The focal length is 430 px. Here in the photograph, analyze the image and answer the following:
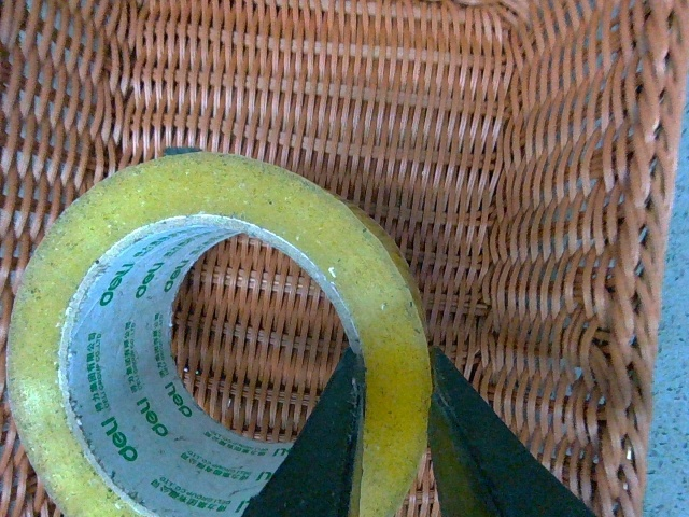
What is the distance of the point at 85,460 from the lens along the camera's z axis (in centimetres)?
9.9

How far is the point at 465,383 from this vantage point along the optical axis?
84 mm

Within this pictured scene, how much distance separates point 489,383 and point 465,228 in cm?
6.5

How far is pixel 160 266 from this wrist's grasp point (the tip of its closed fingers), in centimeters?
7.2

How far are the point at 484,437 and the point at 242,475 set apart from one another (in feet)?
0.27

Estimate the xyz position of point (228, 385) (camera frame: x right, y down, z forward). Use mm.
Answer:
(-48, 50, 175)

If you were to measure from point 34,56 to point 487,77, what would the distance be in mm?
176

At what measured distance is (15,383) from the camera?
0.322 feet

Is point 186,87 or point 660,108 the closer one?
point 660,108

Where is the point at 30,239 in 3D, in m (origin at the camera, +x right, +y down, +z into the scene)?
(-0.117, -0.009, 0.157)

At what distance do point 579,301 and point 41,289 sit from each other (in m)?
0.16

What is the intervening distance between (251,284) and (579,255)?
124mm

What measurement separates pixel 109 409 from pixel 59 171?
0.339 feet

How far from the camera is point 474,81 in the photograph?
18.4 centimetres

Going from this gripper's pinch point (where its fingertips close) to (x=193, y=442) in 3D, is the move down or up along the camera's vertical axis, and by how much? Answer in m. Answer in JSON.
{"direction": "down", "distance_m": 0.033}

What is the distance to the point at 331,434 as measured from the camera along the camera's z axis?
0.07 meters

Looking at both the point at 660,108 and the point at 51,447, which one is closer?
the point at 51,447

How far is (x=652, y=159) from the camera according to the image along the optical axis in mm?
132

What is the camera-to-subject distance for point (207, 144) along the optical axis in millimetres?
181

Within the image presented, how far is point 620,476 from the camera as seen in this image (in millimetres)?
126

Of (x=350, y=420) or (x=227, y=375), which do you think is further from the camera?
(x=227, y=375)

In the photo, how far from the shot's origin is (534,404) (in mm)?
152

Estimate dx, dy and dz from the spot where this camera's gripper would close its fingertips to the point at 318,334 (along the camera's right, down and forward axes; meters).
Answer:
(-0.019, 0.006, 0.076)

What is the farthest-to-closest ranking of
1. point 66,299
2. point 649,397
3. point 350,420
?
point 649,397 → point 66,299 → point 350,420

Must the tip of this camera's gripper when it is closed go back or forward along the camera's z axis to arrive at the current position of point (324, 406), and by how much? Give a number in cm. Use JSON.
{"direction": "back", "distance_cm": 2.4}

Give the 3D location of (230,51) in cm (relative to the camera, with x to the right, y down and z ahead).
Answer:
(-5.0, -9.2, 18.5)

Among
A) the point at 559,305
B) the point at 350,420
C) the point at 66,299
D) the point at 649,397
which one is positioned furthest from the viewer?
the point at 559,305
